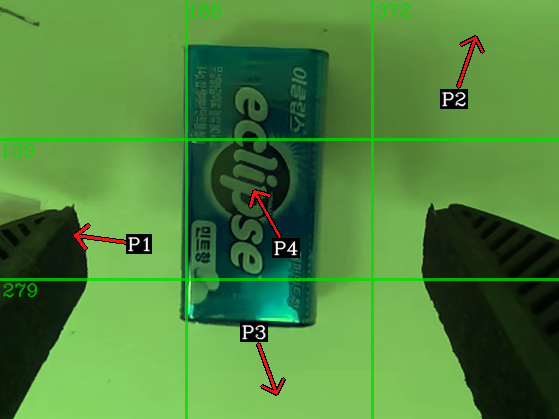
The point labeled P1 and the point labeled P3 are 9.2 cm apart.
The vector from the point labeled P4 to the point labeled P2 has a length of 8.4 cm.
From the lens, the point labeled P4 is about 13.2 cm away.
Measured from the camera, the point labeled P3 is 16.9 cm away.
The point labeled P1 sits 11.2 cm from the camera.
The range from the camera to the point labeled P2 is 14.8 cm.
